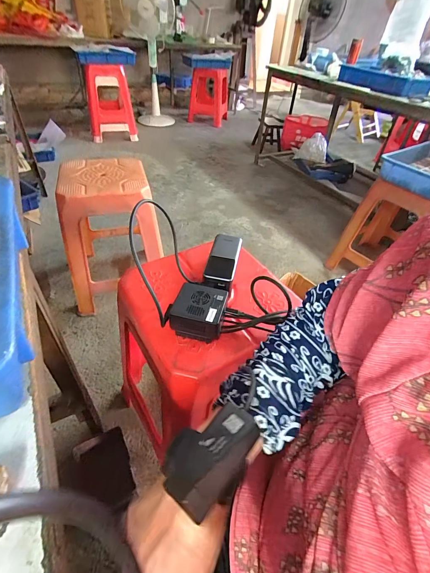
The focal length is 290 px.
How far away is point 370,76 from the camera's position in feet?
5.235

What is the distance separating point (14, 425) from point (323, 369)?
265 mm

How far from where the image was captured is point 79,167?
1011mm

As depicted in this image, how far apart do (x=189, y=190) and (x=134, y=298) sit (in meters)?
1.668

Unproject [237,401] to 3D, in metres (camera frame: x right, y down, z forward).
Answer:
(0.019, 0.100, 0.254)

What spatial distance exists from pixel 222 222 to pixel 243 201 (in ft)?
1.128

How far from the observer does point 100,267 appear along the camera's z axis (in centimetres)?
133.8

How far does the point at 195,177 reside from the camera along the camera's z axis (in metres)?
2.245

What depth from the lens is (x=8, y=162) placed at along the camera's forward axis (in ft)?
1.943

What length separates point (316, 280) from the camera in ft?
4.616

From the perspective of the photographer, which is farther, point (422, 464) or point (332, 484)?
point (332, 484)

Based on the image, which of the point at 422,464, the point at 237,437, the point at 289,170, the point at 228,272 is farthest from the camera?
the point at 289,170

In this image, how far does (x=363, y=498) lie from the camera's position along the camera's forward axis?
164 millimetres

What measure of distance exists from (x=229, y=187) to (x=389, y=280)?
206.5 cm

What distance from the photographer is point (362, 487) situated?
0.545 feet

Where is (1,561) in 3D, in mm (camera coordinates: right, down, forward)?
(-123, 159, 171)

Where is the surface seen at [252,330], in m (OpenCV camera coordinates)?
(0.060, 0.070, 0.472)

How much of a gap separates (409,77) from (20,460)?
6.813 ft

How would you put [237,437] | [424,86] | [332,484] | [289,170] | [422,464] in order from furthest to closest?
[289,170], [424,86], [332,484], [237,437], [422,464]

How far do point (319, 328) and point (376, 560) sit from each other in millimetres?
165

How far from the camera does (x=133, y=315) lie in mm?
516

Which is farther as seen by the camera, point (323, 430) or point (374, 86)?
point (374, 86)
